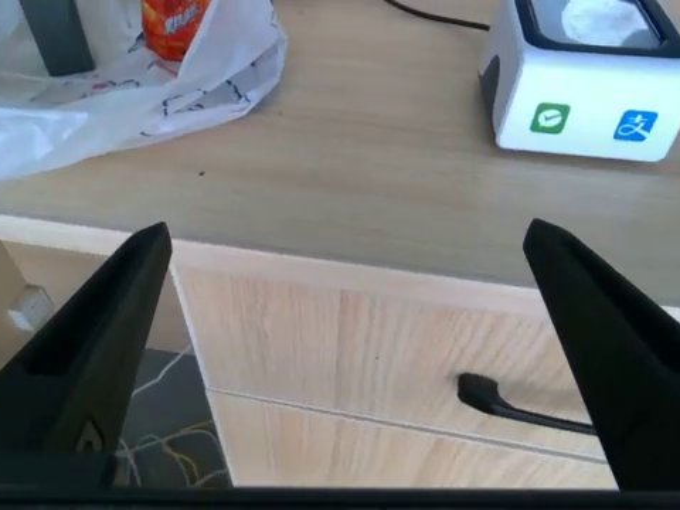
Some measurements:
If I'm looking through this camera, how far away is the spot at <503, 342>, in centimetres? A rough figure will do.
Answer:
I'd say 22 centimetres.
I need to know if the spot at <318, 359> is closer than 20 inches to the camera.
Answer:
yep
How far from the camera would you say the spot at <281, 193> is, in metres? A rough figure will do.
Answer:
I'd estimate 0.23 metres.
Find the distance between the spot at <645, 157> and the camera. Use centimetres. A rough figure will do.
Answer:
Its depth is about 25 centimetres.
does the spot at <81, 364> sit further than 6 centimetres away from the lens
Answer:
yep
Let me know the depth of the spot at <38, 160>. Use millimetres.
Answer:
About 194 millimetres from the camera.
